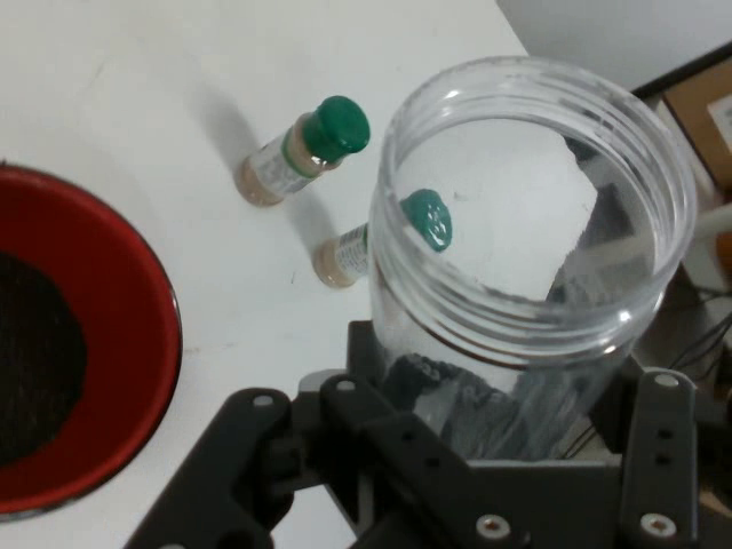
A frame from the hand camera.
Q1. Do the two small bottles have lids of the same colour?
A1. Yes, both of the small bottles have green lids.

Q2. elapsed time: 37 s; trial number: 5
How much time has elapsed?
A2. 37 seconds have elapsed.

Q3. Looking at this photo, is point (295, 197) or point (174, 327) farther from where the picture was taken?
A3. That's point (295, 197).

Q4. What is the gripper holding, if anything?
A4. The gripper is holding a clear, open jar with a threaded rim.

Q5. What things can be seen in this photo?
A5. A clear jar, two small bottles, a red bowl with dark contents, a white table, a black gripper, cables and part of a brown box.

